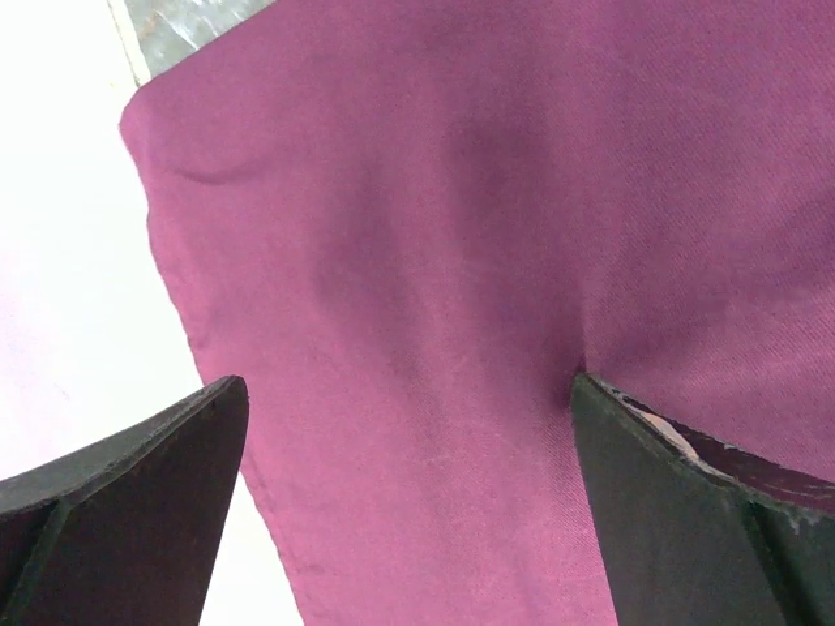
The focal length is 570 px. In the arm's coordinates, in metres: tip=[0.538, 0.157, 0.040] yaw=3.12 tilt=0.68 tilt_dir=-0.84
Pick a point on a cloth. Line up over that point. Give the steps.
Cloth: at (488, 194)
Spot straight below the gripper: (444, 351)
Error right in the image ≈ 0.012 m
Error up in the image ≈ 0.047 m
Image right, in the arm's axes = (cos(yaw), sin(yaw)) = (cos(3.12), sin(3.12)) = (-1.000, 0.022)
Image up, in the arm's axes = (-sin(yaw), cos(yaw)) = (-0.022, -1.000)
Move = error right * image right + error up * image up = 0.012 * (-1.000, 0.022) + 0.047 * (-0.022, -1.000) = (-0.013, -0.047) m
New position = tip + move = (0.538, 0.157) + (-0.013, -0.047) = (0.525, 0.110) m
Length of the move = sqrt((-0.013)^2 + (-0.047)^2) = 0.049 m
Lined up before moving (within 0.02 m)? 0.049 >= 0.02, so no
